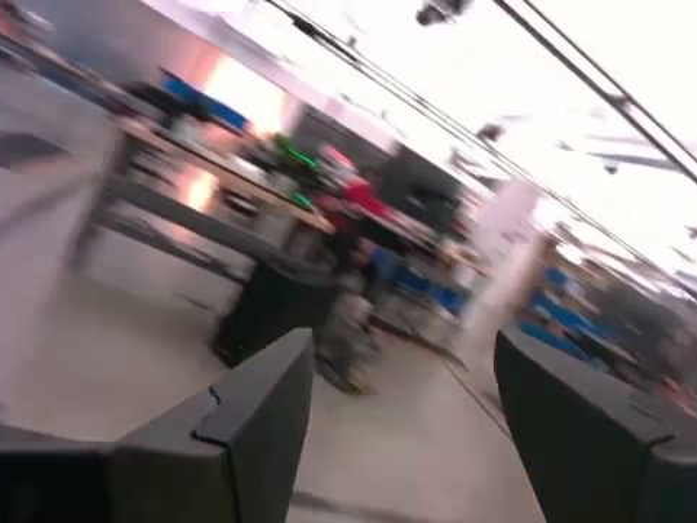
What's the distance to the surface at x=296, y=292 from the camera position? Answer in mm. 2350 millimeters
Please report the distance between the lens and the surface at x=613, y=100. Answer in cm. 397.4 centimeters
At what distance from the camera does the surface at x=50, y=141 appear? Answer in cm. 406.0 centimeters
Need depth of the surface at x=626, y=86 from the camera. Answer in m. 3.844 meters
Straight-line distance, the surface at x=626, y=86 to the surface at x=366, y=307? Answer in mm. 2849 millimeters
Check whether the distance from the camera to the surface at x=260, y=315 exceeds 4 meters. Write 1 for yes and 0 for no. 0
